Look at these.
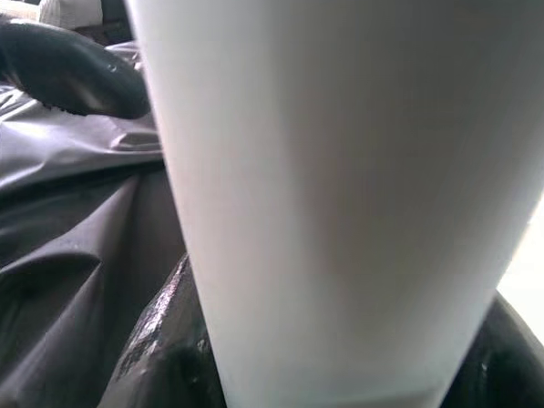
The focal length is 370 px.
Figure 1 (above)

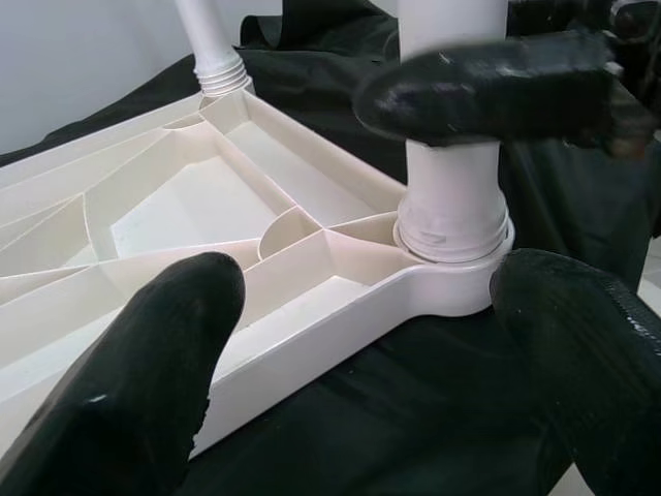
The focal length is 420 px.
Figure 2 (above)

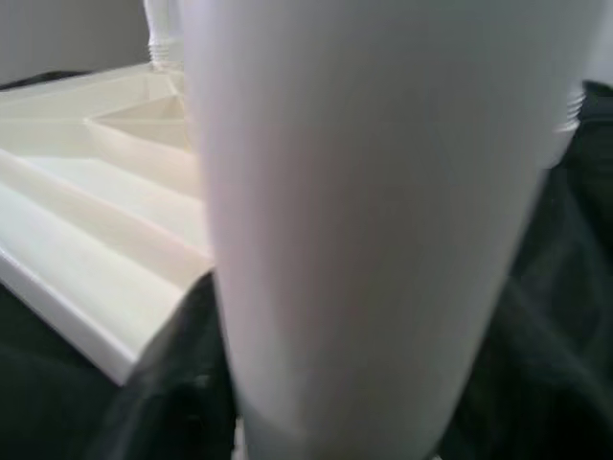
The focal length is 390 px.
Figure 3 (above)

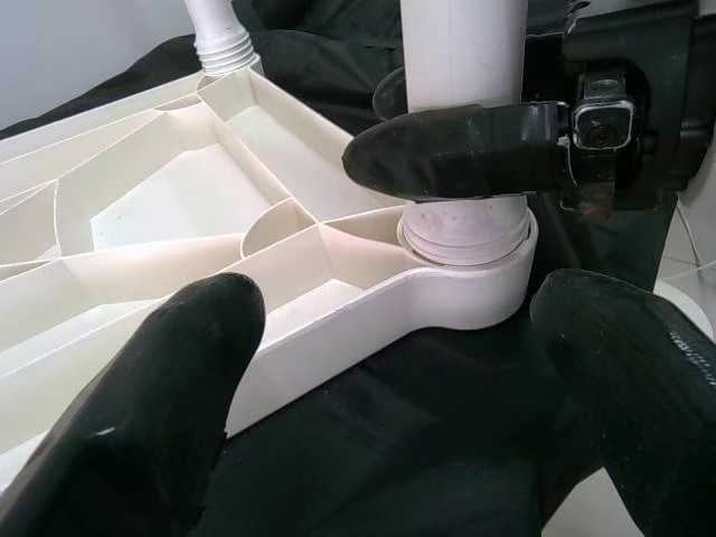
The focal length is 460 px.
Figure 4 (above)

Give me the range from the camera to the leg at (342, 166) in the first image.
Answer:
Approx. 1.9 inches
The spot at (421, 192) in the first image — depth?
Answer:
Approx. 1.9 inches
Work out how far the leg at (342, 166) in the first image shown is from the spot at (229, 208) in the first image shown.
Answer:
Approx. 0.7 inches
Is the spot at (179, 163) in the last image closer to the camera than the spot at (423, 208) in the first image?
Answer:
No
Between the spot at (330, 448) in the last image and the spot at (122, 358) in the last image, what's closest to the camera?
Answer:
The spot at (122, 358) in the last image
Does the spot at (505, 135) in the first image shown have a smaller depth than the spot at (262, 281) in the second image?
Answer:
Yes
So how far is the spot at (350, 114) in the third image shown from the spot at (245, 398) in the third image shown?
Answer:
Approx. 1.8 inches
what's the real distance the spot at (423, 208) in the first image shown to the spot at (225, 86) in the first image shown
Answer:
Approx. 1.2 inches
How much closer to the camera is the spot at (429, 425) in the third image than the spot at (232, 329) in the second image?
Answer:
1.4 inches
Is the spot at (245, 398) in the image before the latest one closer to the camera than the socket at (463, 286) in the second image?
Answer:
Yes
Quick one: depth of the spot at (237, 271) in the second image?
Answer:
Approx. 3.8 inches
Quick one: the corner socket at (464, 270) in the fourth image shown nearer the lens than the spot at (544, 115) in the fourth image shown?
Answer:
No
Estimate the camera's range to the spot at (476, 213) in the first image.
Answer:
Approx. 2.1 inches
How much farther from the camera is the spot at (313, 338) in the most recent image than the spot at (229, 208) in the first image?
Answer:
2.5 inches
